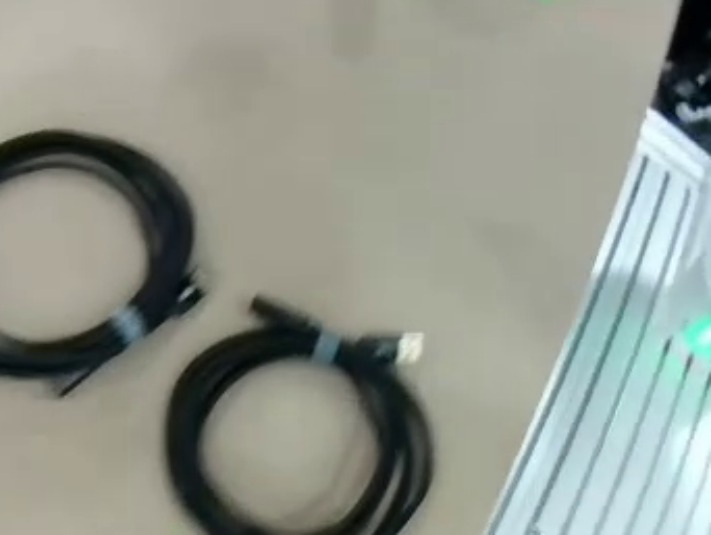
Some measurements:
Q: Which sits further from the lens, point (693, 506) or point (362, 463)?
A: point (693, 506)
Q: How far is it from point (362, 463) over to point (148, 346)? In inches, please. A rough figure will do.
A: 5 inches
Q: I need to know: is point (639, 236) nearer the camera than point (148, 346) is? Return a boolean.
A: false
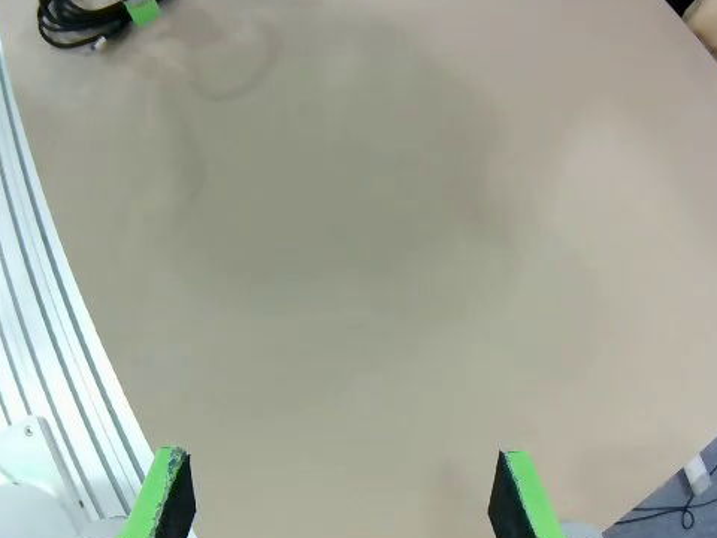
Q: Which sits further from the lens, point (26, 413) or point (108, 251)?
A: point (26, 413)
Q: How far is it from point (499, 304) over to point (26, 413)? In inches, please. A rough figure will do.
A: 19 inches
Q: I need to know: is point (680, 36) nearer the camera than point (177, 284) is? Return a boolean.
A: false
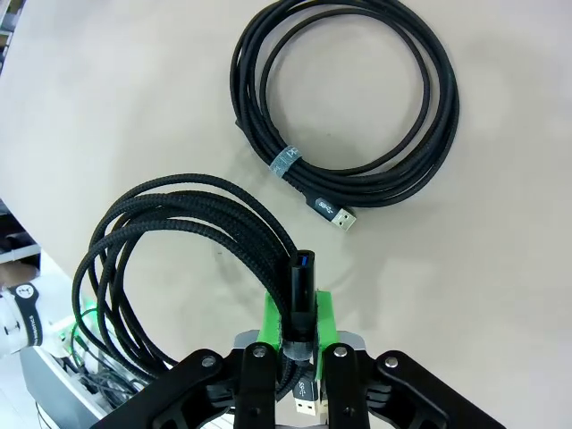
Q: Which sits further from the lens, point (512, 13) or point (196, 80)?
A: point (196, 80)
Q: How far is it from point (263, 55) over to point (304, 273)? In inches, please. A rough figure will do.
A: 7 inches
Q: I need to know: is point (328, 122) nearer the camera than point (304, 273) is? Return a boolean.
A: false
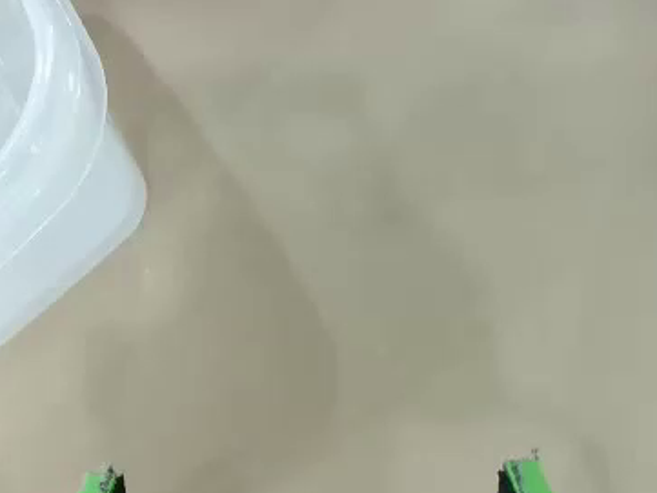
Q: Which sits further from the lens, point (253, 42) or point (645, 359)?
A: point (253, 42)
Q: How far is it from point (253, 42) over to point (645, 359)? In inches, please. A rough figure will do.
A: 8 inches
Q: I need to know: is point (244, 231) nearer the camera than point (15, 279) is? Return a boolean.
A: false
